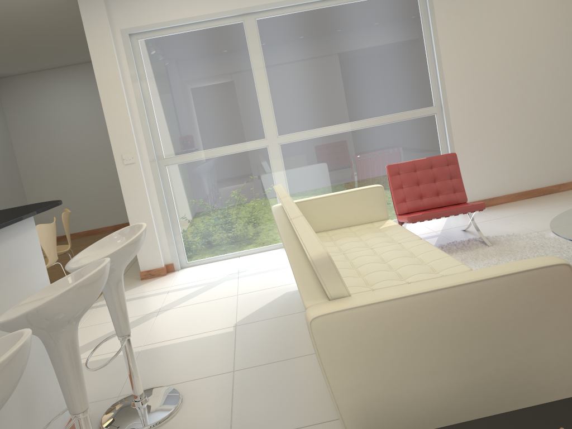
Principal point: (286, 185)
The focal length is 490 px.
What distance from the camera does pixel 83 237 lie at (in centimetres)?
948

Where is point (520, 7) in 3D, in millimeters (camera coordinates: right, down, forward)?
(2661, -2014, 5601)

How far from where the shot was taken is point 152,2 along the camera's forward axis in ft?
17.3

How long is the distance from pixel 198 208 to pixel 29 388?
3424 millimetres

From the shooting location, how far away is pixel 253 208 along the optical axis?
5.67 m

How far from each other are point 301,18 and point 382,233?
2.83m

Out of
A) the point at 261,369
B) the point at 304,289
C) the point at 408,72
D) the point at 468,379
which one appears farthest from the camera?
the point at 408,72

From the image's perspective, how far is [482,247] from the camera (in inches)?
172

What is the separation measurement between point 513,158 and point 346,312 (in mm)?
4815

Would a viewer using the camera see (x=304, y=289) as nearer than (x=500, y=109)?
Yes

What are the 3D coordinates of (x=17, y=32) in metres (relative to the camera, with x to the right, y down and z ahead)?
(-3.48, -1.98, 6.41)

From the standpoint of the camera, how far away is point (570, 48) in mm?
5698

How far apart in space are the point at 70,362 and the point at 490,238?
12.6 ft

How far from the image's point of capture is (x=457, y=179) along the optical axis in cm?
484

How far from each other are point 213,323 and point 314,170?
241 cm

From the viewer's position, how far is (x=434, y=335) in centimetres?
175

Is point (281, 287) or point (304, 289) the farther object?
point (281, 287)

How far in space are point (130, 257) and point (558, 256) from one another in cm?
319

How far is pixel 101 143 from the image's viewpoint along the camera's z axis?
9.38m

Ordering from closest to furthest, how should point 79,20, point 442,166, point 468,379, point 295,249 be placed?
point 468,379
point 295,249
point 442,166
point 79,20

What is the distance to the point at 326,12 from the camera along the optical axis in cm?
550

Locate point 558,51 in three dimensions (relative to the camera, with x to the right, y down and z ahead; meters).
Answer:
(3.14, -1.54, 5.69)

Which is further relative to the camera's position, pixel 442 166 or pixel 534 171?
pixel 534 171
